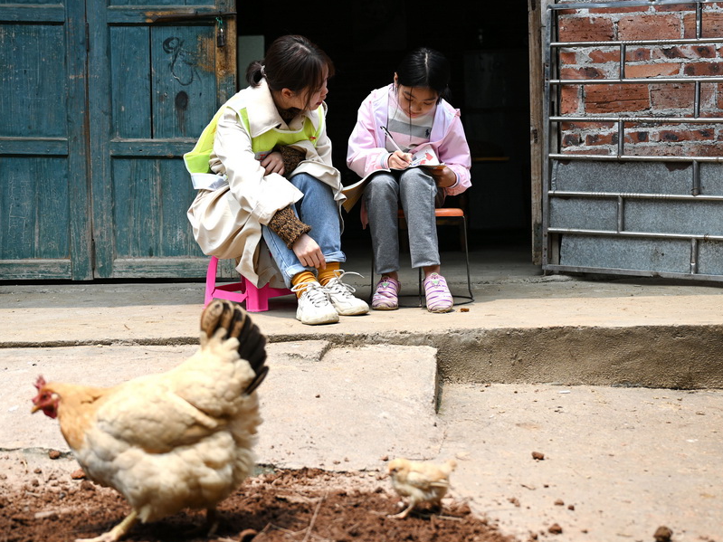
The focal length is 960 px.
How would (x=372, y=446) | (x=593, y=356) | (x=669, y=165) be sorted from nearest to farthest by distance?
(x=372, y=446), (x=593, y=356), (x=669, y=165)

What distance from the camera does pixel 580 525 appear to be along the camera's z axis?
2.47 meters

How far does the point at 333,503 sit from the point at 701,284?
10.1 feet

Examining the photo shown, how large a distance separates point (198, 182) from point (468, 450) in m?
1.91

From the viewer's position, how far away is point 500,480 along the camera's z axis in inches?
110

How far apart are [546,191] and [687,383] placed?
4.98 feet

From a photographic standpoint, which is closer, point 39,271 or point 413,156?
point 413,156

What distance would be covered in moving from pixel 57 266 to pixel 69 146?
0.69 metres

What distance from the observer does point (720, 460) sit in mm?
3073

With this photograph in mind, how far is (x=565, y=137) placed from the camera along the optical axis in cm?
521

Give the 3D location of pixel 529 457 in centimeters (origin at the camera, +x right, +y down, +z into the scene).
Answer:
(53, 58, 304)

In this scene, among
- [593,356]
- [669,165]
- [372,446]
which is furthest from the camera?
[669,165]

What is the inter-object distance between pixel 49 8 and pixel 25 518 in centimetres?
362

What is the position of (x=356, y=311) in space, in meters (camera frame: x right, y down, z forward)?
(-0.02, 0.18, 4.17)

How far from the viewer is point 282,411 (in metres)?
3.17

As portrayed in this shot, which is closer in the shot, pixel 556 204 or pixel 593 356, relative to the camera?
pixel 593 356

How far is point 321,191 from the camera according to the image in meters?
4.22

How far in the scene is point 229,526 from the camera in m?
2.43

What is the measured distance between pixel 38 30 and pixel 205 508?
3818 millimetres

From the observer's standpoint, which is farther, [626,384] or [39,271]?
[39,271]

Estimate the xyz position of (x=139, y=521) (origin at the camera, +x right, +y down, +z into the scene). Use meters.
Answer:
(-0.56, 0.63, 2.44)

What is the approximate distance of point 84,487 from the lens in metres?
2.76

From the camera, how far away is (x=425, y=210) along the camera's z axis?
4.32 meters
